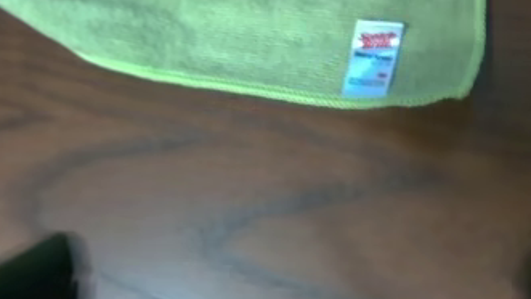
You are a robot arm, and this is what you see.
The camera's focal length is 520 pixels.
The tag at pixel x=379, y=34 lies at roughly 238 millimeters from the camera.
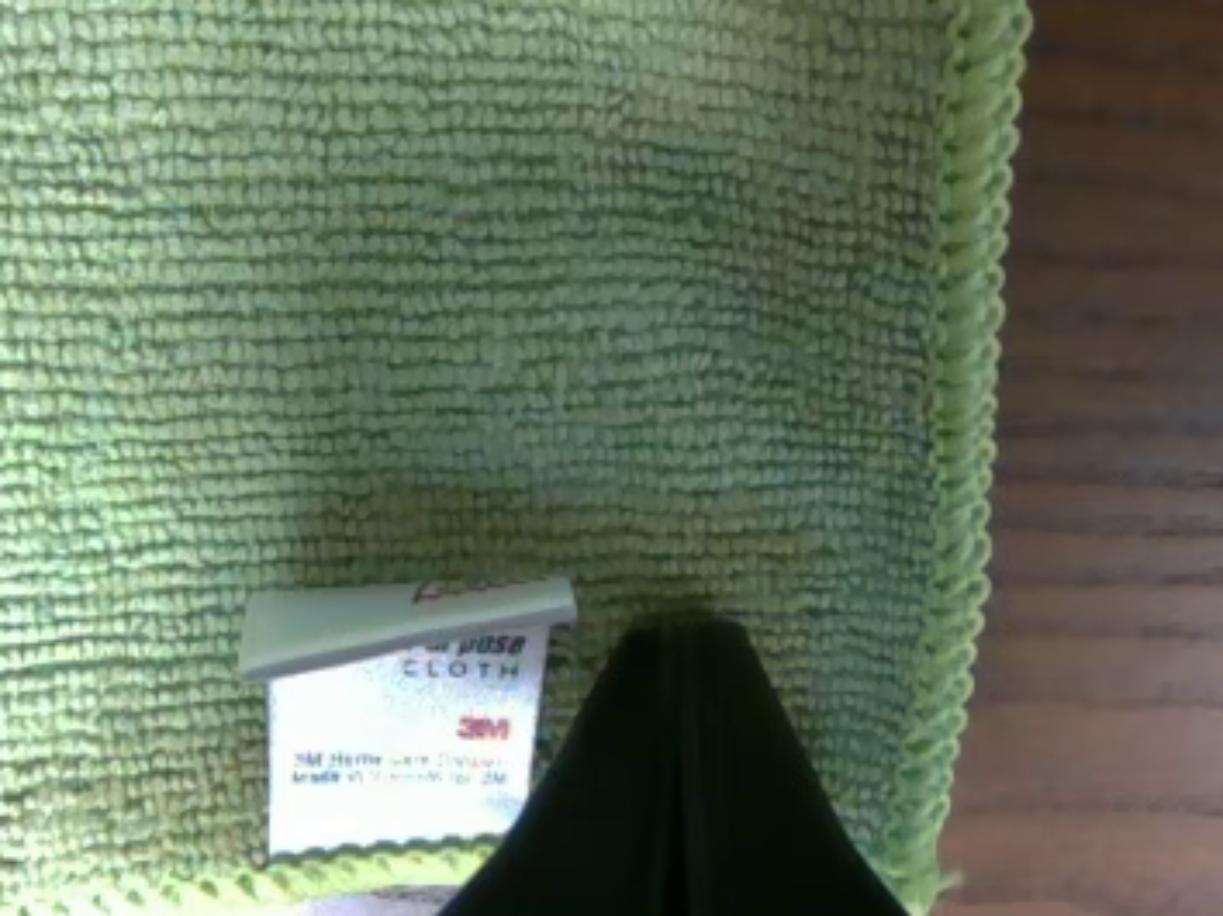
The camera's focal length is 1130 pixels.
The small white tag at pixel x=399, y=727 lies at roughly 89 millimeters from the camera.
